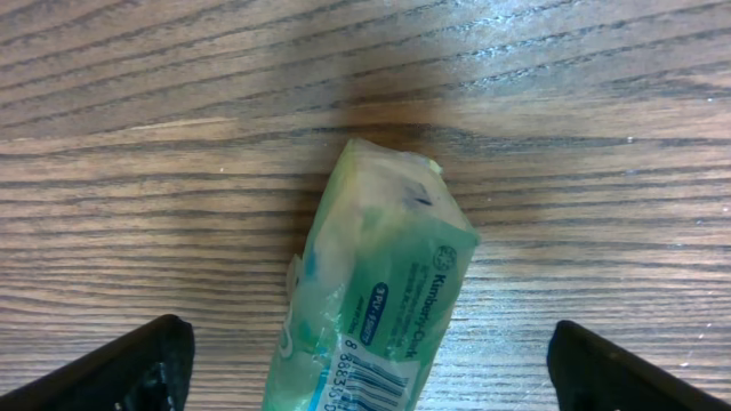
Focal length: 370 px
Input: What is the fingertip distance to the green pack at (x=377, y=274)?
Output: 4.2 centimeters away.
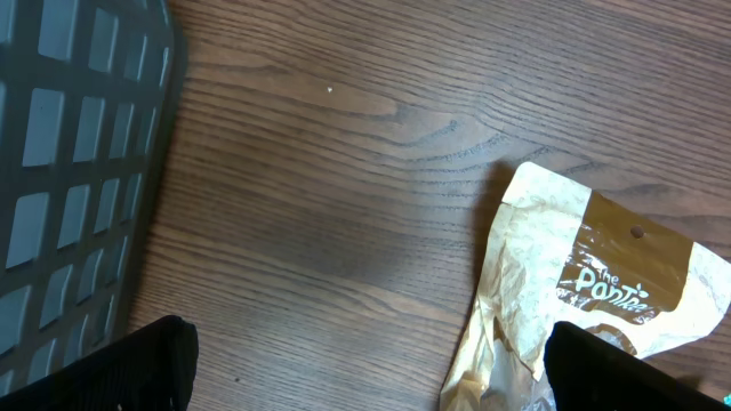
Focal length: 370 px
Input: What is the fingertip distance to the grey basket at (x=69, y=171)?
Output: 13.1 centimeters away.
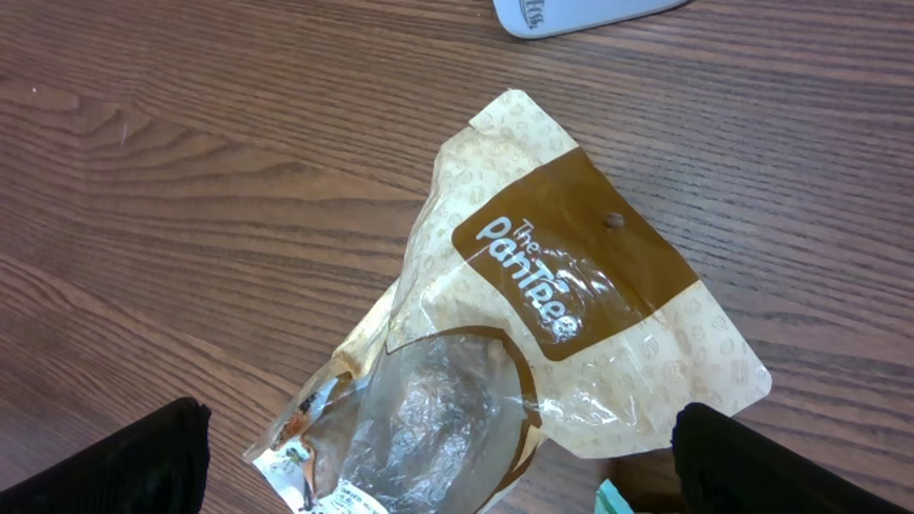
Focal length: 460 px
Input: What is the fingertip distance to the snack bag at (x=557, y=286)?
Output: 8.7 centimeters away.
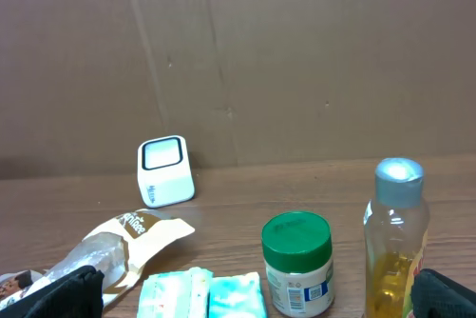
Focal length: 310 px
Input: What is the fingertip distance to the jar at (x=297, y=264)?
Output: 17.3 centimeters away.
